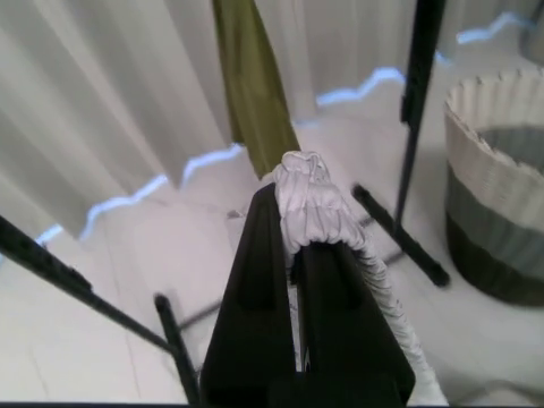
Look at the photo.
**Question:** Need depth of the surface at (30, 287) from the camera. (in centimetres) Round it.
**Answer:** 123 cm

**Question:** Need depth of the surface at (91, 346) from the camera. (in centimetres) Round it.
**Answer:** 107 cm

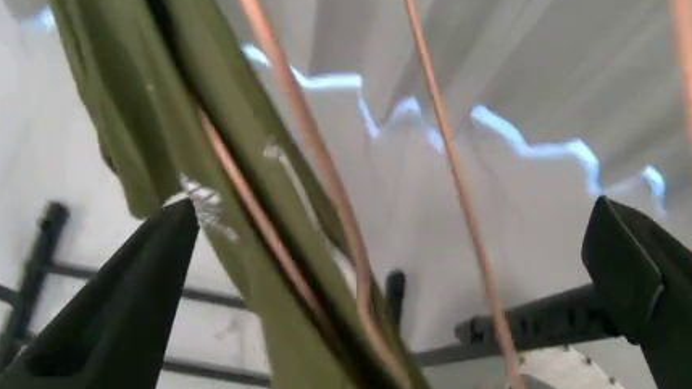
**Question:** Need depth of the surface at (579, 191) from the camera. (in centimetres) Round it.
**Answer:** 129 cm

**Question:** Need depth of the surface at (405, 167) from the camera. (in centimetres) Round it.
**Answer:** 123 cm

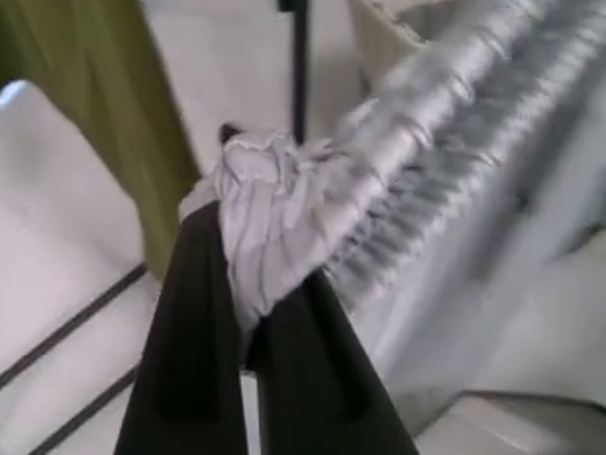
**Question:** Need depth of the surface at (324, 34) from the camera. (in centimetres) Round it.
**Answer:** 138 cm

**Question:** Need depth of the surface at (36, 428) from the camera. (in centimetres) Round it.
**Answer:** 96 cm

